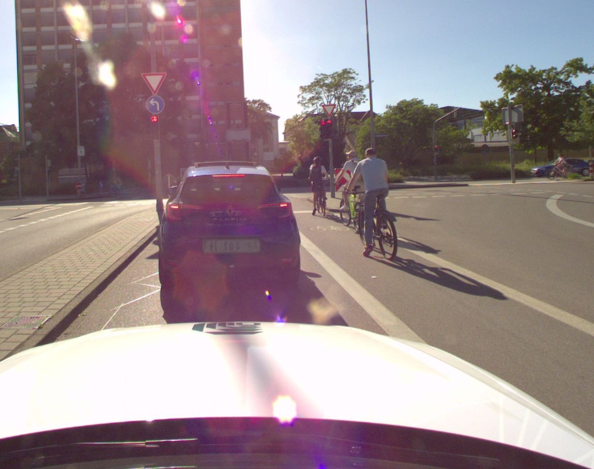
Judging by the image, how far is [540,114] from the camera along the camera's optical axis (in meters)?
48.6

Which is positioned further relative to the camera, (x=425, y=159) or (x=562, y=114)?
(x=425, y=159)

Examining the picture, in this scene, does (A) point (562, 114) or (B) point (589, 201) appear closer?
(B) point (589, 201)

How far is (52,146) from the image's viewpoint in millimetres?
41954

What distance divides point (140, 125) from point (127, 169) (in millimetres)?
5654

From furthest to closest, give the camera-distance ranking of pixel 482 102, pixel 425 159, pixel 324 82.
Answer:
pixel 324 82 → pixel 425 159 → pixel 482 102

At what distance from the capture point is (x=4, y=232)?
10.2 meters

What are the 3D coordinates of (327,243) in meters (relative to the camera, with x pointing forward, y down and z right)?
(8.41, 0.14, 0.51)

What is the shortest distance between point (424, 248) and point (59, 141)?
52.4 metres

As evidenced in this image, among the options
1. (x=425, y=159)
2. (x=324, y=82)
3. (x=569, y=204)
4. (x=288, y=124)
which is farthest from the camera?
(x=288, y=124)

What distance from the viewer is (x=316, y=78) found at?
6559 centimetres

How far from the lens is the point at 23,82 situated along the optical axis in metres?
67.7

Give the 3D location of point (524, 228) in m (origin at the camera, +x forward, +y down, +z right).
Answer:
(10.46, -0.23, 4.87)

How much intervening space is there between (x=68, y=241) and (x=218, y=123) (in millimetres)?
71535

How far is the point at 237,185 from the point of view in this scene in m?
5.04

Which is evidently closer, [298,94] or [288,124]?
[298,94]

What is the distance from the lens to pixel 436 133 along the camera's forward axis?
4246 cm

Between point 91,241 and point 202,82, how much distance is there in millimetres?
73578

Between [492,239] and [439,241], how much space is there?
3.41 ft

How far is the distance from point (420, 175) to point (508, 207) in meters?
33.3

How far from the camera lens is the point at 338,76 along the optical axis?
64.0 m

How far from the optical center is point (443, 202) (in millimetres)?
15949

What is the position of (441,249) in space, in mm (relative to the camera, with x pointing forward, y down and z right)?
(8024, 205, 2404)
